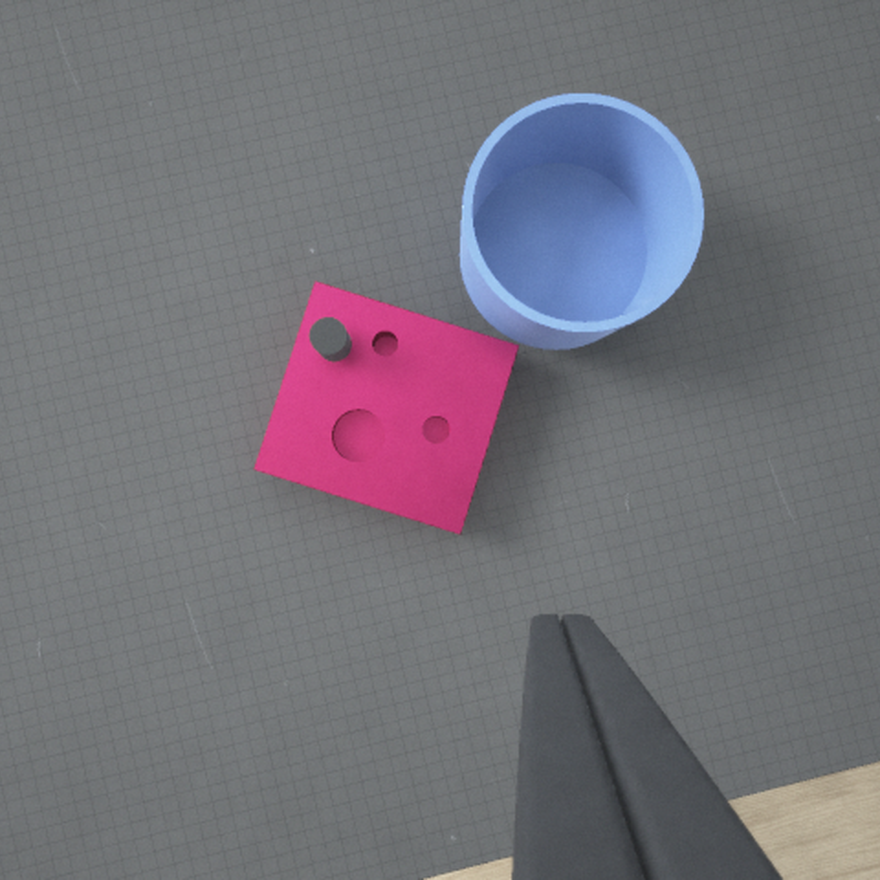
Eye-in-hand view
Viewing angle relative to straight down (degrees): 3
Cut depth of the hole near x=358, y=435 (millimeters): 7
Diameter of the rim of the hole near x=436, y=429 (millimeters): 13
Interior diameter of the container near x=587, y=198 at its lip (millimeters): 97
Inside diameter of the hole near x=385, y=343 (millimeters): 13
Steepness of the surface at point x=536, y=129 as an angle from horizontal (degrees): 87
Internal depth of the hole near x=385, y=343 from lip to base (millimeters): 13
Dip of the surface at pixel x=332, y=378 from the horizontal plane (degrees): 0
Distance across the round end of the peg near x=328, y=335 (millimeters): 17
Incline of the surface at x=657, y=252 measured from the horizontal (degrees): 87
